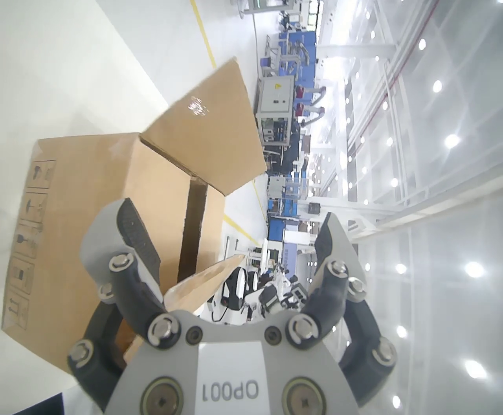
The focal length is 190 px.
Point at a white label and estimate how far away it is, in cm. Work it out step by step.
Location: (231, 371)
Endpoints: (197, 378), (266, 378)
Size in the image = 266 − 197 = 69 px
Actual size ≈ 2.0 cm
Distance from the camera = focal length × actual size ÷ size in the image = 190 × 2.0 ÷ 69 = 5.5 cm
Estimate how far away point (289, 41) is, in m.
4.698
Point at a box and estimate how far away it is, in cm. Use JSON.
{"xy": [178, 169], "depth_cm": 24.8}
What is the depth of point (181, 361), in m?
0.054
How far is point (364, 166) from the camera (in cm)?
672.9
